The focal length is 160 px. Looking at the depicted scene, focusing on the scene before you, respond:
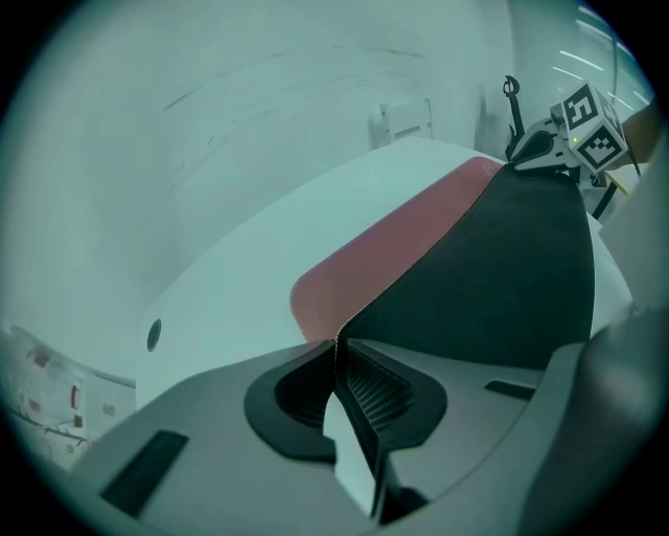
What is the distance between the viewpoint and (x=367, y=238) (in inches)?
6.58

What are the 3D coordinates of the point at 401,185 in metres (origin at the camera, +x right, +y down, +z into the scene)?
(0.098, -0.123, 0.217)

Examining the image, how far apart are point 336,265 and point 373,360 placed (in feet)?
0.32

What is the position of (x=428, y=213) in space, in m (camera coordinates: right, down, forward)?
(0.106, -0.062, 0.165)

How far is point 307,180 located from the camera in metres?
0.46

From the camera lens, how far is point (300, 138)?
37.0 cm

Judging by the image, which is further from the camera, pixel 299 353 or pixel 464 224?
pixel 464 224

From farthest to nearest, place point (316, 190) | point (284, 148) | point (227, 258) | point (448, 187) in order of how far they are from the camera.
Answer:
point (284, 148)
point (316, 190)
point (227, 258)
point (448, 187)

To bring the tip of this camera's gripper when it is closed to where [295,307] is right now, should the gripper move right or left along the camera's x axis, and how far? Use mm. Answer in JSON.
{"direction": "left", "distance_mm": 48}

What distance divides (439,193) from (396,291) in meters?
0.16

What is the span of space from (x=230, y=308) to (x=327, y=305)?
5.11 inches

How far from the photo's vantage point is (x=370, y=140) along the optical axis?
499mm

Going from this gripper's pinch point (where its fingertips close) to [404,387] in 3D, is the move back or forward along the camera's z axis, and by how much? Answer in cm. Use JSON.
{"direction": "back", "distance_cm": 5.4}

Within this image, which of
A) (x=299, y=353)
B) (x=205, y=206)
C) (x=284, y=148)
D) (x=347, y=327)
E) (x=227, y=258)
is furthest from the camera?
(x=284, y=148)

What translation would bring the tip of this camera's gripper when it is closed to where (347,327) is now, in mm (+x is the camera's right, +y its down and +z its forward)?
(0, -3, 13)

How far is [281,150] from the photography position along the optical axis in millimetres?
361

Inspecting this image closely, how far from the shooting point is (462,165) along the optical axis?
0.21 m

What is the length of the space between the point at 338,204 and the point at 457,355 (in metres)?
0.23

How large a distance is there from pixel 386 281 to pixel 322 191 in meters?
0.21

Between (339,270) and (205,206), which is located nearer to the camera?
(339,270)

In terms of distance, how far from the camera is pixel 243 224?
282 millimetres

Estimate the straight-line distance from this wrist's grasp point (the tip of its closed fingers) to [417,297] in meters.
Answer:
0.07

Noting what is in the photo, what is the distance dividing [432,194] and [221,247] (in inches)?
14.22

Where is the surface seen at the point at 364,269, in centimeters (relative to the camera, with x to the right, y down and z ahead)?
(2.5, 0.4, 14.7)

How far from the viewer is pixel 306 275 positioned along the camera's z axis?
0.16 metres

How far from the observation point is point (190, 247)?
0.34 metres

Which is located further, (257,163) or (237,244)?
(257,163)
